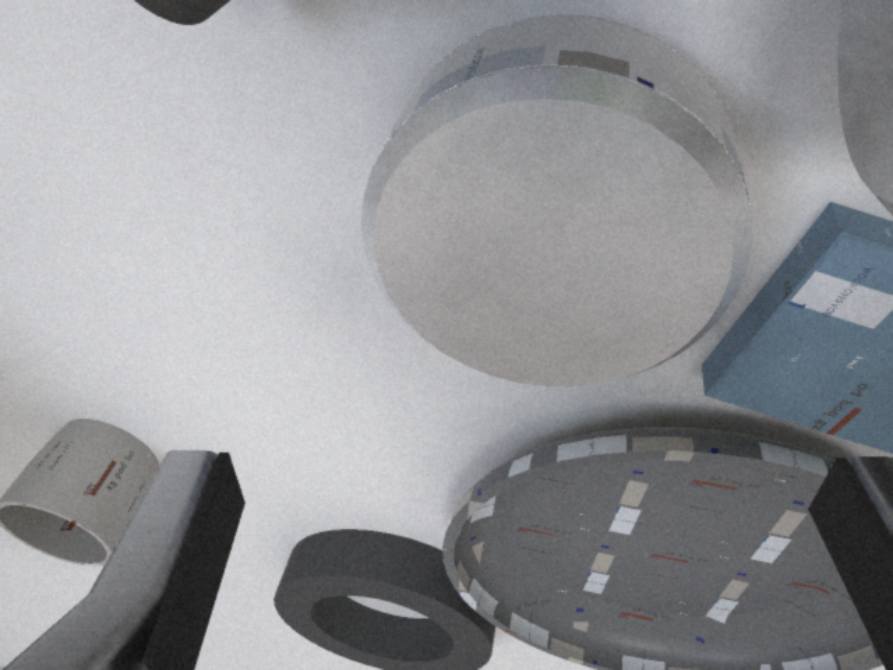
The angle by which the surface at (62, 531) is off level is 89 degrees.
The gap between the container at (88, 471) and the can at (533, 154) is 185 mm.
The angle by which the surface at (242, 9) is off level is 0 degrees.
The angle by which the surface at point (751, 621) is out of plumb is 67 degrees.
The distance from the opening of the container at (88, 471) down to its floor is 42 mm.
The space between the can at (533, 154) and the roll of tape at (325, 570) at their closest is 162 mm.
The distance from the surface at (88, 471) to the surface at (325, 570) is 112 mm.
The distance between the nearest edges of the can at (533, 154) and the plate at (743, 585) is 39 mm.
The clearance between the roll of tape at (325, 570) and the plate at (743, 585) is 8 mm.
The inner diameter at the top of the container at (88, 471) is 47 mm.
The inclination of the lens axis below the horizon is 44 degrees.
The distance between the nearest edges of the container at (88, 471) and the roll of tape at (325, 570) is 76 mm.
